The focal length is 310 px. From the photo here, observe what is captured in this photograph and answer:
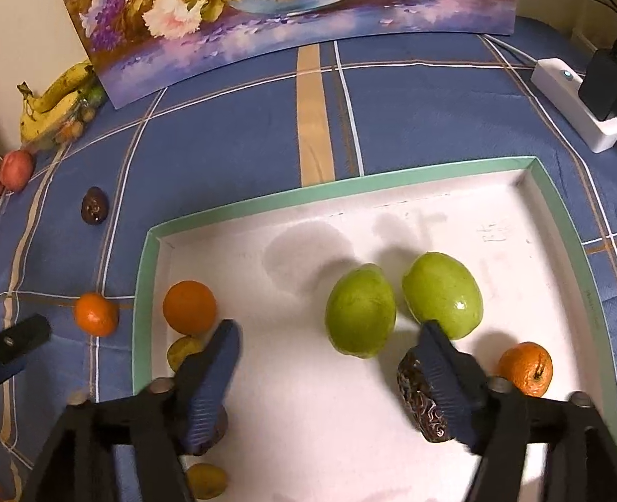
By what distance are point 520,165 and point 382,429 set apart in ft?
0.628

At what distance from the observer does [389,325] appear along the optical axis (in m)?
0.142

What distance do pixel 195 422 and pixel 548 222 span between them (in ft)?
0.727

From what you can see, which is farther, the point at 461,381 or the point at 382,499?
the point at 382,499

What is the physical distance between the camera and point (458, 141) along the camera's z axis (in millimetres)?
205

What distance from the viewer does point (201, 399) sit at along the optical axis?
73 mm

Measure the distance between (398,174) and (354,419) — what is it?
5.80 inches

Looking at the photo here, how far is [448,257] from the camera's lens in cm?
14.4

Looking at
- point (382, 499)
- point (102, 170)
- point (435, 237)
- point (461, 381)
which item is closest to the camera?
point (461, 381)

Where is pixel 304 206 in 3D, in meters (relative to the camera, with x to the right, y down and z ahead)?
(-0.003, -0.029, 0.198)

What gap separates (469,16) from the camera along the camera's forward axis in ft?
0.821

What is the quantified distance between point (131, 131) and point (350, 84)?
264mm

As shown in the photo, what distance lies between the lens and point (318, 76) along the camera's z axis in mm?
267

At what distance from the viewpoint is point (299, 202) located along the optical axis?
0.193m

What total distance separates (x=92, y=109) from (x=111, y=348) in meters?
0.391

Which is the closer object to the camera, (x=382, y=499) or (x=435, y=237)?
(x=382, y=499)

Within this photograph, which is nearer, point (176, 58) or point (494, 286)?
point (494, 286)

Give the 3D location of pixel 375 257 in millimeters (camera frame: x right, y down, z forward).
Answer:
(42, 4, 186)

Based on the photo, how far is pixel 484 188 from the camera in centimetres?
18.5

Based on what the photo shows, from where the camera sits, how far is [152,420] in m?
0.060

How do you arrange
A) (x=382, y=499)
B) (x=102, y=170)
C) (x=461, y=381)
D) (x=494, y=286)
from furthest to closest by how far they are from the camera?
(x=102, y=170)
(x=494, y=286)
(x=382, y=499)
(x=461, y=381)

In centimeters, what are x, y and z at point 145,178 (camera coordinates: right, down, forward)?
(-16.1, -7.0, 26.4)

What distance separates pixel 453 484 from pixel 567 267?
0.494 ft
